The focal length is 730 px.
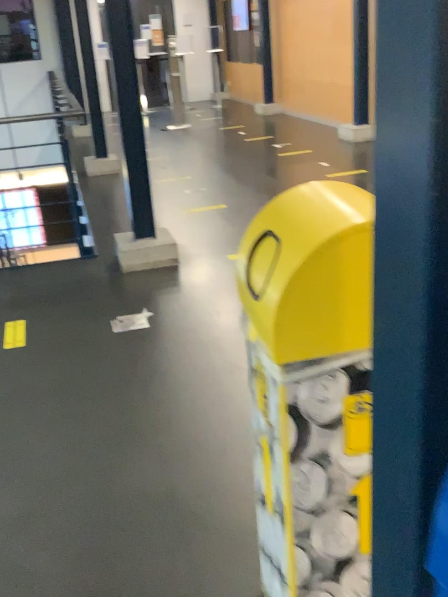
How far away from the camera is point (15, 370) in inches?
135

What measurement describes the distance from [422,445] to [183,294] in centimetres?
328

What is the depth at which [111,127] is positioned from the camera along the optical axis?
473 centimetres

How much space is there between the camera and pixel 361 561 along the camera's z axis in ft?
4.26

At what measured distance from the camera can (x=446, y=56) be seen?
0.89 metres

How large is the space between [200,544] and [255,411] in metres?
0.70

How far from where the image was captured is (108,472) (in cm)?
253

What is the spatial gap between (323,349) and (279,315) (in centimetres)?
16

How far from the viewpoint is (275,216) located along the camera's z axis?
155 cm

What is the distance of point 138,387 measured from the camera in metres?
3.16

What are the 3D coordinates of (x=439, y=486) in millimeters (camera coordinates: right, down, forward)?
(243, 211, 820)

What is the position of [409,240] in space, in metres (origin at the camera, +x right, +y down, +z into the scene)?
(0.23, -0.07, 0.94)

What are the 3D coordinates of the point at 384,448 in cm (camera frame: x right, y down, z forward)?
(24, 22, 109)

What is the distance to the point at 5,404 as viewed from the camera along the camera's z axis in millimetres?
3085

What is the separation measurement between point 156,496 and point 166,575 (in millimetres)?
397

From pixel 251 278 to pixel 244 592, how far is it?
0.92 m

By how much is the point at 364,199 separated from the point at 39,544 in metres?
1.50

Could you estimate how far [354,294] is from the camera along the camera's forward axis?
114 centimetres
